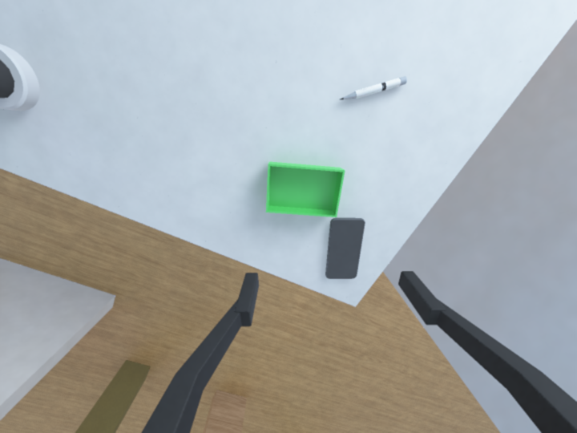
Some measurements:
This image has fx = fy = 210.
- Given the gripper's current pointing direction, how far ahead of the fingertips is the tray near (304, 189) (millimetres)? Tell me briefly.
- Roughly 260 mm.
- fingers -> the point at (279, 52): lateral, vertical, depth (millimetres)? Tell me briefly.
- 46 mm left, 210 mm up and 269 mm forward.
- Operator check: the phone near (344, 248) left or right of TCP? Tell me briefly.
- Right!
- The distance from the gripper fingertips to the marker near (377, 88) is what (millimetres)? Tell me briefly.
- Distance is 325 mm.
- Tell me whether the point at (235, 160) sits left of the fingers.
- Yes.
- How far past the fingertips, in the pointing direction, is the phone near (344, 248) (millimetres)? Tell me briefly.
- 253 mm or so.
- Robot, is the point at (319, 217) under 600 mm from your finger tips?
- Yes.
